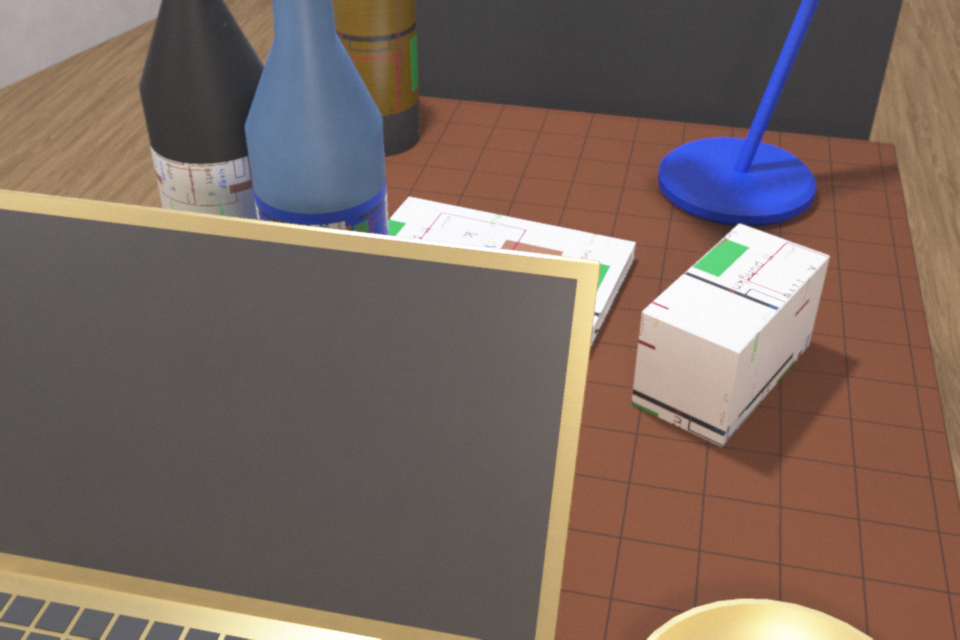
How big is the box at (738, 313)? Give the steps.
Actual size ≈ 14.6 cm
Edge pixels: (653, 413), (797, 245)
Apparent size = sqrt((797 - 653)^2 + (413 - 245)^2) = 221 px
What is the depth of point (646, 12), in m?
1.166
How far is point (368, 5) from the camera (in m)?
0.875
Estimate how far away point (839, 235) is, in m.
0.855
